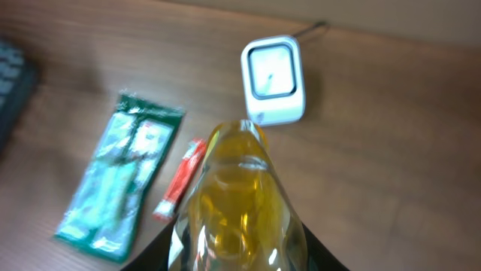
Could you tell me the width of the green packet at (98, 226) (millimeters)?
The estimated width of the green packet at (98, 226) is 112 millimeters.
